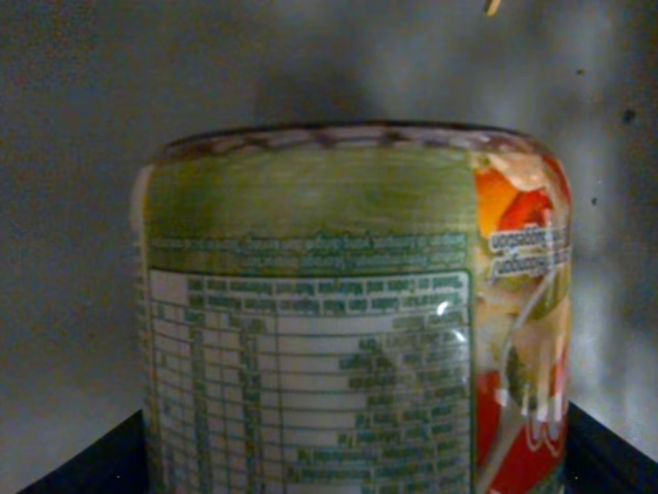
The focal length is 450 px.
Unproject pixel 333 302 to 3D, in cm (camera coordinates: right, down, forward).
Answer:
(0.1, 0.7, 5.7)

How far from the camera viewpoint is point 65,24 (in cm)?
10.5

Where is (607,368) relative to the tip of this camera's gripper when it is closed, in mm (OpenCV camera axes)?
(68, -2, 17)

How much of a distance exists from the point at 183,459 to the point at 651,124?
121mm

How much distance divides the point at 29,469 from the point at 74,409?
0.020m

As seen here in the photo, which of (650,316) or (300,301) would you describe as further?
(650,316)

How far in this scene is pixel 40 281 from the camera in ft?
0.371

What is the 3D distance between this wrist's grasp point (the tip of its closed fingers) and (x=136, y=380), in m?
0.059

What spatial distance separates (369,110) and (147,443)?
0.268ft

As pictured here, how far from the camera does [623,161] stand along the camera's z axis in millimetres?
106

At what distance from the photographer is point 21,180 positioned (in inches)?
4.34

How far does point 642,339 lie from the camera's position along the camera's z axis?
109 millimetres

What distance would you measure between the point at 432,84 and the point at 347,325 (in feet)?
0.239

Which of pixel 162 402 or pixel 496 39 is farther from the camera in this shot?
pixel 496 39

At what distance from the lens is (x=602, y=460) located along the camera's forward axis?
0.201 feet

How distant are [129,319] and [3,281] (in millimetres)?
31

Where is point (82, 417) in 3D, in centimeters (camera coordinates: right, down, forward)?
(-6.2, 4.3, 11.7)

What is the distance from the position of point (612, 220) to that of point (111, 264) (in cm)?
12.6

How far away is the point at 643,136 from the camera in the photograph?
0.103 metres

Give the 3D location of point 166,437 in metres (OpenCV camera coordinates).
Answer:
(-0.023, 0.027, 0.064)

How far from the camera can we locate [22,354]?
0.378 feet

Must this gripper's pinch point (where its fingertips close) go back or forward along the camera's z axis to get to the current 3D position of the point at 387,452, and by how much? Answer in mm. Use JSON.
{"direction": "back", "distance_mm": 37}

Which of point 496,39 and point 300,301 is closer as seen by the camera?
point 300,301

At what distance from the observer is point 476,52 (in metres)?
0.104

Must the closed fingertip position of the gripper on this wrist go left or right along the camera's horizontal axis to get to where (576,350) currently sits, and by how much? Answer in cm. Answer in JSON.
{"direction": "right", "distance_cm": 6.0}
